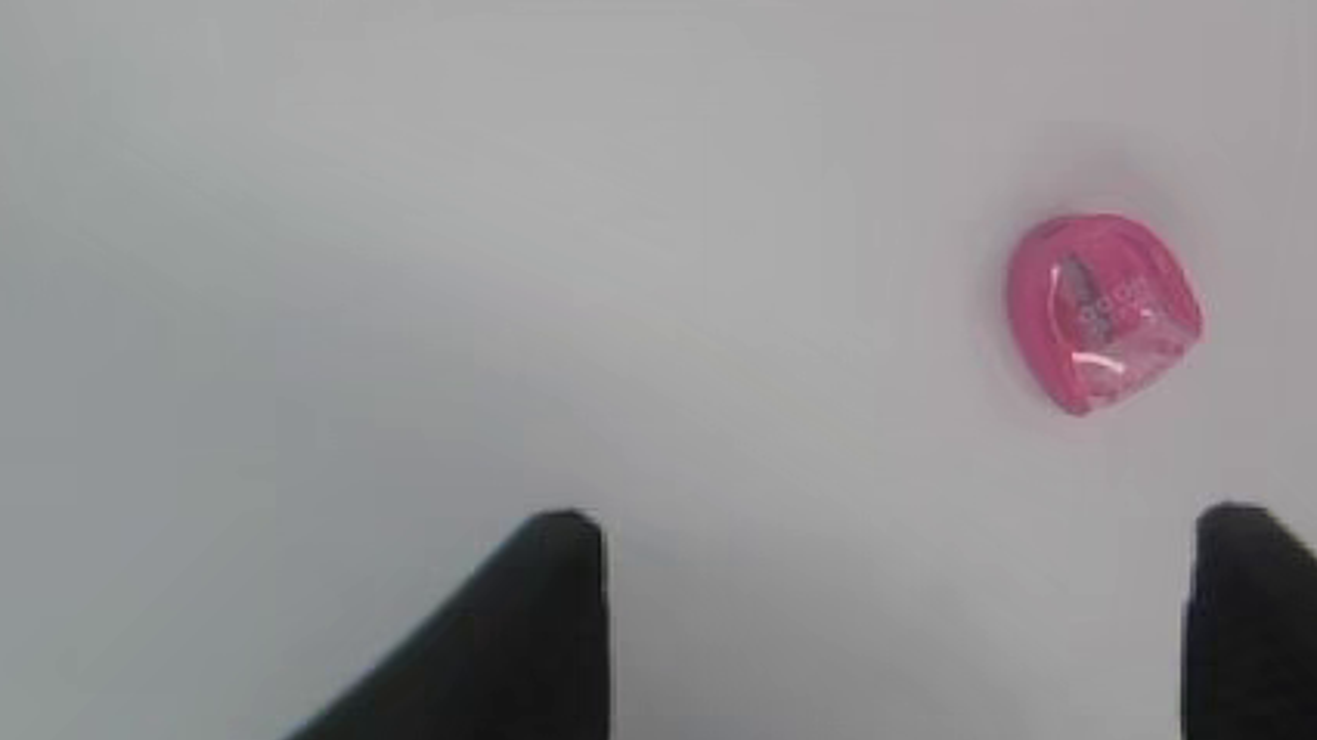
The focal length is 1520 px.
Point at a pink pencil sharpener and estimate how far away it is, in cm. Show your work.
Pixel: (1104, 317)
Edges: (1055, 218), (1139, 387)
Size in pixels = sqrt((1139 - 1055)**2 + (387 - 218)**2) = 189 px
True size ~ 4.0 cm
Depth = focal length * true size / size in pixels = 1520 * 4.0 / 189 = 32.2 cm
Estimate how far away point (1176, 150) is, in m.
0.346
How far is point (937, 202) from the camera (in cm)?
32.8
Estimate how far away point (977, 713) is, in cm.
32.9
